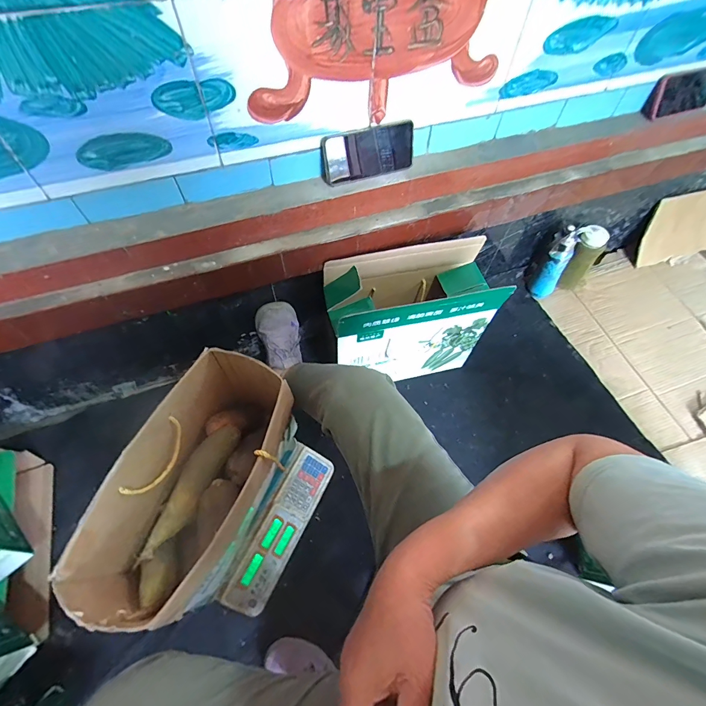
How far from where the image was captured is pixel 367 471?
49.2 centimetres

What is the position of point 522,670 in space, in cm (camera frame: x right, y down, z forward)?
(9.7, 18.2, 20.9)

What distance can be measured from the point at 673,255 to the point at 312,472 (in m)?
1.231

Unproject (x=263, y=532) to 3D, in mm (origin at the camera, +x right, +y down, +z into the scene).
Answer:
(-177, 355, 723)

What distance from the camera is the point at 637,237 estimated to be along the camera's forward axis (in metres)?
1.053

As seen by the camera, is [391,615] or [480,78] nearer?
[391,615]

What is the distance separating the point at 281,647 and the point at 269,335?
0.598 m

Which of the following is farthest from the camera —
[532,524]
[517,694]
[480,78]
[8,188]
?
[480,78]

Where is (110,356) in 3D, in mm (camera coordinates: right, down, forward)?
(-519, 8, 779)

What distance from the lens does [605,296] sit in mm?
1070

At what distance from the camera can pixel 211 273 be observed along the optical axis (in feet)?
2.102

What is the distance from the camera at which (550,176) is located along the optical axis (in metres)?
0.707

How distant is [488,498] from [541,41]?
0.661m

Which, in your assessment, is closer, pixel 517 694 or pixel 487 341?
pixel 517 694

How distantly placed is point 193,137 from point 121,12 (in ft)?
0.465

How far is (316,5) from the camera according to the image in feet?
1.438

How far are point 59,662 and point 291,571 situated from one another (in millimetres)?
444

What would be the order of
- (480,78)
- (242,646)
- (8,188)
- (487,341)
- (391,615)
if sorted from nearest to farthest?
(391,615), (8,188), (480,78), (242,646), (487,341)

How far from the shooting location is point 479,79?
57.4 cm

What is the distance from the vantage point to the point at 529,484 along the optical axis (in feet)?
1.051

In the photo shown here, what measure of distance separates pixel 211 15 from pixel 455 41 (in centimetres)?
33.3

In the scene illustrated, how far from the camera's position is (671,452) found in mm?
872

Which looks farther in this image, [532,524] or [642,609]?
[532,524]
